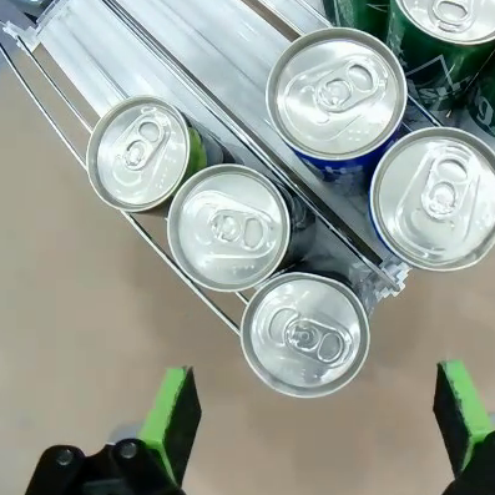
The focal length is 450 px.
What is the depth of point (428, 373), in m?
0.295
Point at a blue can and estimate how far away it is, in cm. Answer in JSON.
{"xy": [336, 91], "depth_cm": 15.7}
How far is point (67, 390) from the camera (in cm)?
32.1
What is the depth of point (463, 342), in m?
0.293
